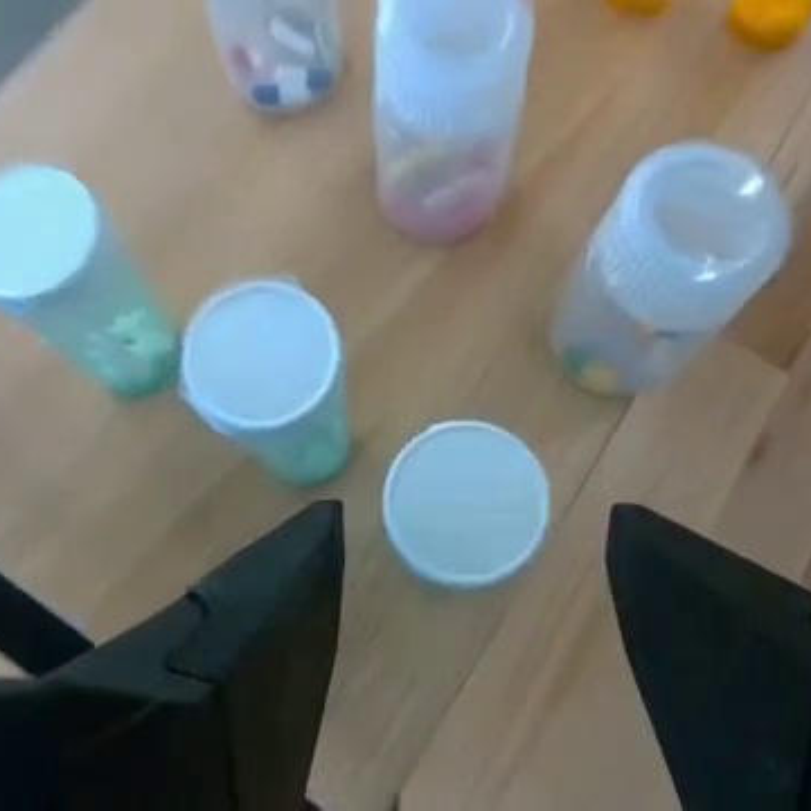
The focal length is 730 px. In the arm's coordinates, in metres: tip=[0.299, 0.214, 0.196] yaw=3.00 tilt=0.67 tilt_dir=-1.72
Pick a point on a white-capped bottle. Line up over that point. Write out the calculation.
White-capped bottle: at (451, 43)
Where the gripper would land: (488, 543)
Error right in the image ≈ -0.005 m
Error up in the image ≈ 0.097 m
Image right, in the arm's axes = (cos(yaw), sin(yaw)) = (cos(3.00), sin(3.00)) = (-0.990, 0.141)
Image up, in the arm's axes = (-sin(yaw), cos(yaw)) = (-0.141, -0.990)
Move = error right · image right + error up · image up = -0.005 · (-0.990, 0.141) + 0.097 · (-0.141, -0.990) = (-0.009, -0.097) m
Goal = tip + move = (0.299, 0.214) + (-0.009, -0.097) = (0.290, 0.117) m
Length of the move = √((-0.009)² + (-0.097)²) = 0.097 m
Lined up already (within 0.02 m)? 0.097 ≥ 0.02, so no
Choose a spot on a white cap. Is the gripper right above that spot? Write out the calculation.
White cap: at (467, 485)
Where the gripper would land: (488, 543)
Error right in the image ≈ -0.003 m
Error up in the image ≈ 0.009 m
Image right, in the arm's axes = (cos(yaw), sin(yaw)) = (cos(3.00), sin(3.00)) = (-0.990, 0.141)
Image up, in the arm's axes = (-sin(yaw), cos(yaw)) = (-0.141, -0.990)
Move = error right · image right + error up · image up = -0.003 · (-0.990, 0.141) + 0.009 · (-0.141, -0.990) = (0.002, -0.009) m
Goal = tip + move = (0.299, 0.214) + (0.002, -0.009) = (0.301, 0.205) m
Length of the move = √(0.002² + (-0.009)²) = 0.009 m
Lined up (within 0.02 m)? 0.009 < 0.02, so yes
